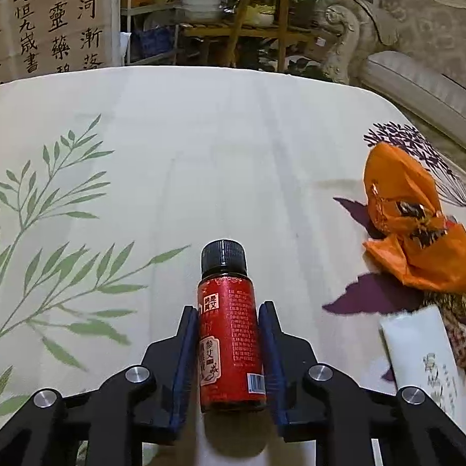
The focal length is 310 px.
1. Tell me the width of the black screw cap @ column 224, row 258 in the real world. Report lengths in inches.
~0.7 in
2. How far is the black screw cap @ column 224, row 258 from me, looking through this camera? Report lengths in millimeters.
~126 mm
